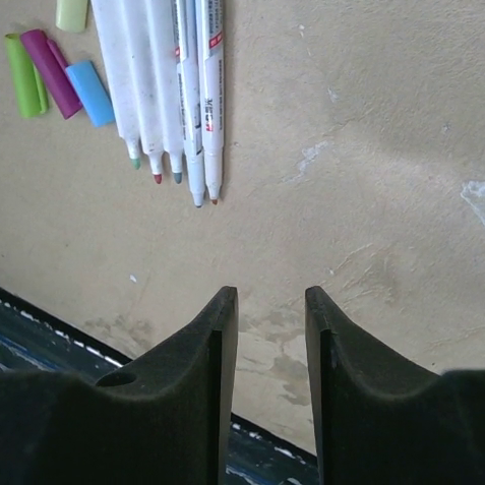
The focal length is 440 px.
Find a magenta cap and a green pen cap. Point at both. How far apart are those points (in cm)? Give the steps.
Magenta cap: at (44, 52), depth ≈ 21.0 cm
Green pen cap: at (32, 101), depth ≈ 23.1 cm
Difference across the image ≈ 2.4 cm
Depth difference = 23.1 - 21.0 = 2.1 cm
Total distance = sqrt(difference across the image^2 + depth difference^2) = sqrt(2.4^2 + 2.1^2) = 3.2 cm
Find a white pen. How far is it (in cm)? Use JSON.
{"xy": [211, 57], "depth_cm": 17.7}
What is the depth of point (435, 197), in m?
0.18
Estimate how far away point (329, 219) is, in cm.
21.0
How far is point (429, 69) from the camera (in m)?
0.16
